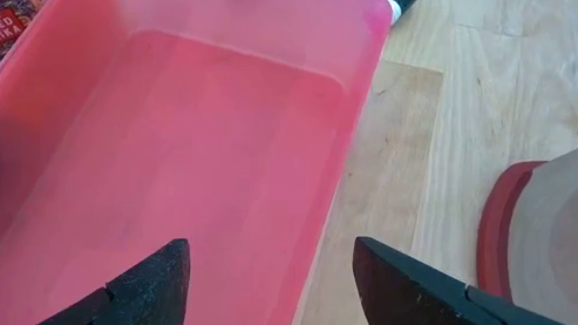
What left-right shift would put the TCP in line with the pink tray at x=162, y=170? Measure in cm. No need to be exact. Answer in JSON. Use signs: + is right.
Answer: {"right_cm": -6}
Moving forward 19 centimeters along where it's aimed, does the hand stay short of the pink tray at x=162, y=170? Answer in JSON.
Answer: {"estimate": false}
